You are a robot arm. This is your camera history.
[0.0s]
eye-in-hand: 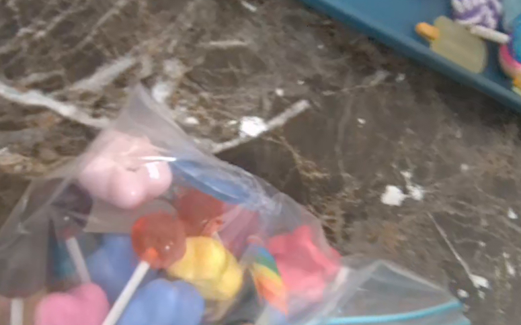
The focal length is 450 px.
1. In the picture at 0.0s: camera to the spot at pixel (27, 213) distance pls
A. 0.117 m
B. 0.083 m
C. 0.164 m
A
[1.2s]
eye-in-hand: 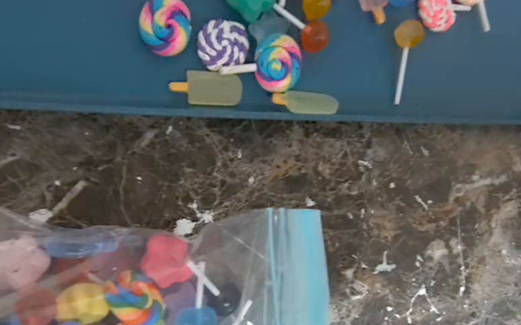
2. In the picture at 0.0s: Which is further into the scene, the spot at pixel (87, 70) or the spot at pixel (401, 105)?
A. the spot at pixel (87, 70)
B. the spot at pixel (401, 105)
B
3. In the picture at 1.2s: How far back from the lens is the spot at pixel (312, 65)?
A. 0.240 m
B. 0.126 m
A
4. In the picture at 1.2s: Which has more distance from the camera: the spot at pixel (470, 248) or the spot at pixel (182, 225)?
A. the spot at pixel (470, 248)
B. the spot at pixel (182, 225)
A
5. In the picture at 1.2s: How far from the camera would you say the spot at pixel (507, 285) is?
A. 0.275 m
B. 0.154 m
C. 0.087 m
A
